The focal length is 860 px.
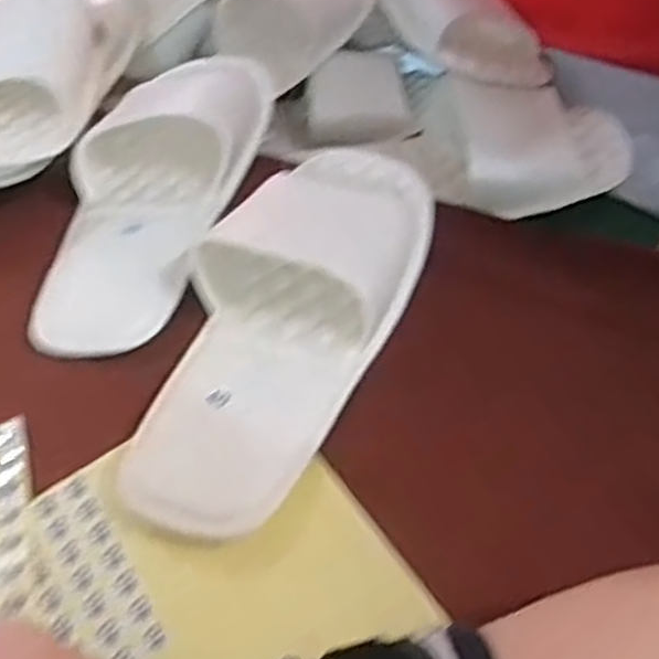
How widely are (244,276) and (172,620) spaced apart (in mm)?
172

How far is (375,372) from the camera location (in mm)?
414

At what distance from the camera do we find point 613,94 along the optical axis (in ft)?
2.12

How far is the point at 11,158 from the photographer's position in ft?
1.73

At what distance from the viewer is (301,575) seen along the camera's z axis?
35.8 cm

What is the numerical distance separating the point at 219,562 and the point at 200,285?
142 mm

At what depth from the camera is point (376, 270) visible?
41.1 cm

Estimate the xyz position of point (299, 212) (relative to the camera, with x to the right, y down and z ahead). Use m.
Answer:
(-0.014, -0.060, 0.437)

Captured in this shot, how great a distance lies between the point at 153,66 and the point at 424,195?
333 mm

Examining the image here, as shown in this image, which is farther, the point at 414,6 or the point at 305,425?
the point at 414,6

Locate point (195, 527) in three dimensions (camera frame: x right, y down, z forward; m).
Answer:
(-0.054, 0.080, 0.374)

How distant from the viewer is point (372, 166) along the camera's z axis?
48.6 centimetres

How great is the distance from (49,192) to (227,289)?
0.516 ft

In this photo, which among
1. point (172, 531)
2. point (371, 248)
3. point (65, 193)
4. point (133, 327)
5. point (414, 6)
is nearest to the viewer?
point (172, 531)

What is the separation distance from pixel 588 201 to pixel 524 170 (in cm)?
5.0

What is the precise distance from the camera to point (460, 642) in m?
0.27

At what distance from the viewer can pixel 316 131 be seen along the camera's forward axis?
0.66m

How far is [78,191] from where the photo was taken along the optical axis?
0.52 metres

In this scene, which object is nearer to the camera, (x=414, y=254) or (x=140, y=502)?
(x=140, y=502)

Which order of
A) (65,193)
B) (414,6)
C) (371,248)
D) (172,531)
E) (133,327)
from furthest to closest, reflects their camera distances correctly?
(414,6) → (65,193) → (133,327) → (371,248) → (172,531)

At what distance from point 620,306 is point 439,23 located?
1.077 ft

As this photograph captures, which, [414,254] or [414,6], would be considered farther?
[414,6]

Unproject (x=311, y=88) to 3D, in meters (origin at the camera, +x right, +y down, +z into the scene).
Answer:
(-0.014, -0.191, 0.674)
